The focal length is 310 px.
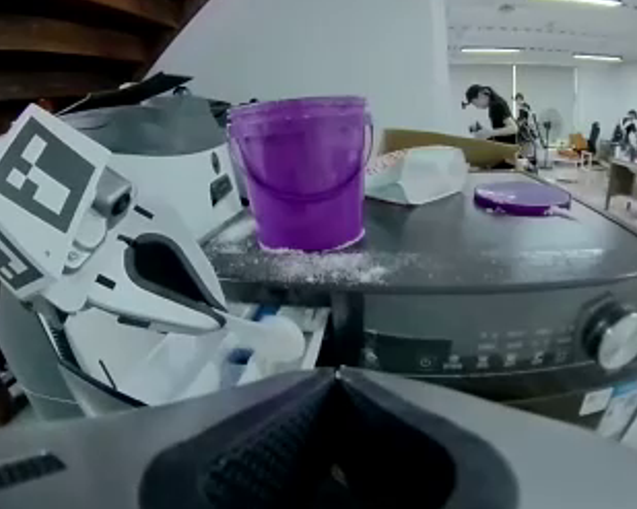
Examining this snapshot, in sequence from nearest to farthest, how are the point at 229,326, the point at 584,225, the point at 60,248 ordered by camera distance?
the point at 60,248 < the point at 229,326 < the point at 584,225

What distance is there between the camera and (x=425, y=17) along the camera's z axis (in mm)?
1244

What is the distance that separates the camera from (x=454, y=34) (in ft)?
13.16

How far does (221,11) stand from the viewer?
1349mm

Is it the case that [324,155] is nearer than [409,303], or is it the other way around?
[409,303]

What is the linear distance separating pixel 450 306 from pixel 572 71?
687.9 cm

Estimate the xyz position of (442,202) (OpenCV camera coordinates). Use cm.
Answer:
(20.6, -8.3, 48.7)

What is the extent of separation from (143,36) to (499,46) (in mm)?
5131

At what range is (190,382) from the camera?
262 millimetres

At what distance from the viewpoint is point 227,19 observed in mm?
1368

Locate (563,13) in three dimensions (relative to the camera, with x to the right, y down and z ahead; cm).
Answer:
(332.3, -318.6, 272.8)

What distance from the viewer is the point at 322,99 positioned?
0.28m

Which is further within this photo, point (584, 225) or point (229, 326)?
point (584, 225)

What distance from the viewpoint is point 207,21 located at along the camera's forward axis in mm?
1385

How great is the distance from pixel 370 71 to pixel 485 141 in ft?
2.37

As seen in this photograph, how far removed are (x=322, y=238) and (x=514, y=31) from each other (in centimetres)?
586.4

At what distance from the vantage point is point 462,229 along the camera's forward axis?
368 millimetres

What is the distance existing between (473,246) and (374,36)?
1.48 m

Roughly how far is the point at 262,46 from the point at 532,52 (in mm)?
5346

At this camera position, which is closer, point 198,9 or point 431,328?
point 431,328

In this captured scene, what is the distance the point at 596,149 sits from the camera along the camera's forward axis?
4094 mm

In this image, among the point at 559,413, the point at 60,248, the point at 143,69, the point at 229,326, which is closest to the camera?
the point at 60,248

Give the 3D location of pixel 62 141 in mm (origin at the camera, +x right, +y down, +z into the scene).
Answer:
(-155, -63, 150)
